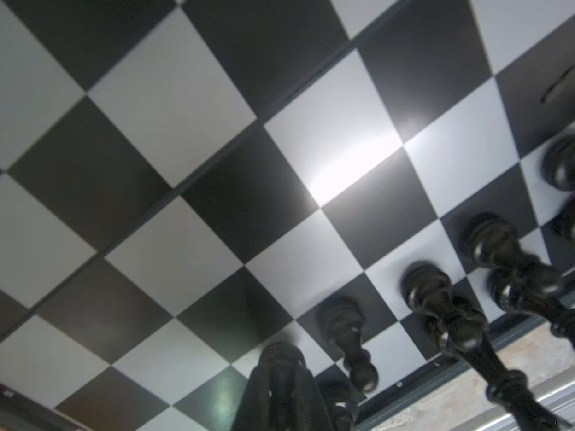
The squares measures 2.7cm across.
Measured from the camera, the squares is 7.4cm away.
